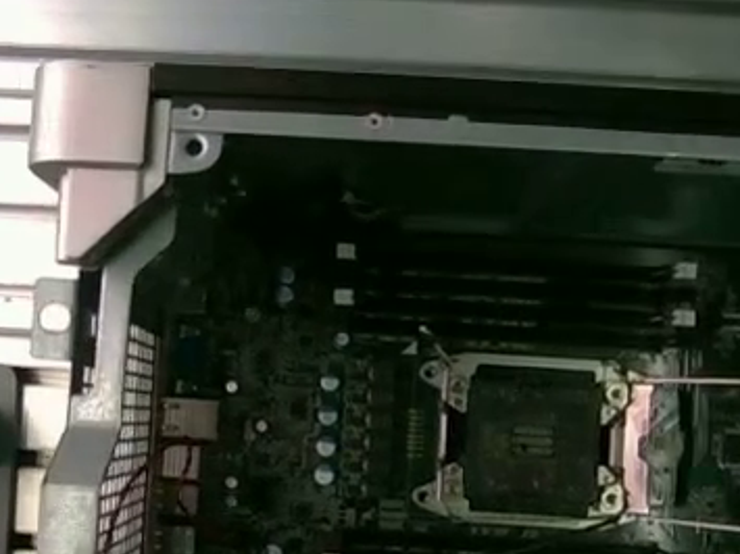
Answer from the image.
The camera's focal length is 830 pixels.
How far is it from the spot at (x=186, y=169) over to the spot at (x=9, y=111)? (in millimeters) 224 millimeters
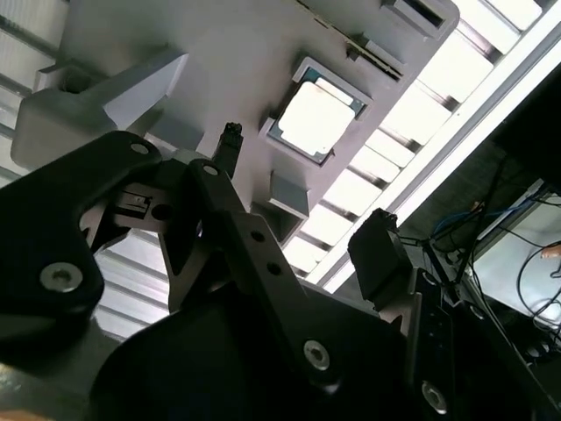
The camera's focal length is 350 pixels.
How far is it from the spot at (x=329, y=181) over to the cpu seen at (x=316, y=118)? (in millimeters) 60 millimeters
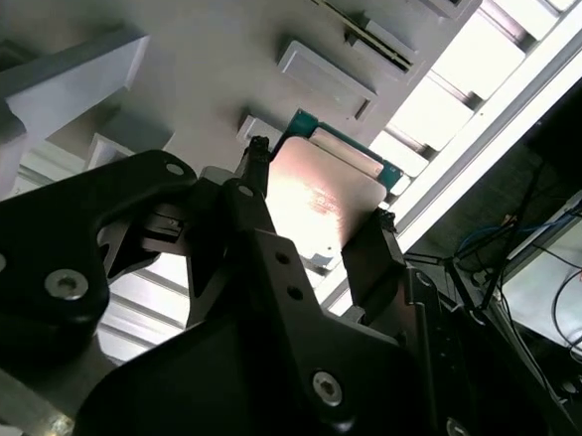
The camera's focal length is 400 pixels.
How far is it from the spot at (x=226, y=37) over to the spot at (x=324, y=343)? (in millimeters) 193 millimeters
